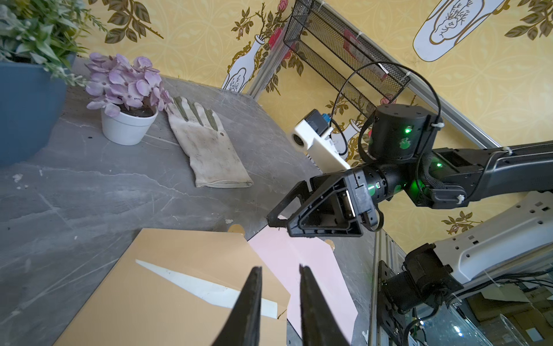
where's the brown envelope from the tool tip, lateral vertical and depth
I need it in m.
Looks like 0.134m to the left, 0.111m down and 0.045m forward.
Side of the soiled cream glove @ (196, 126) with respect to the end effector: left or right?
I'd say left.
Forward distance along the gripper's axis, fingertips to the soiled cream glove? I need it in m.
Something like 0.357m.
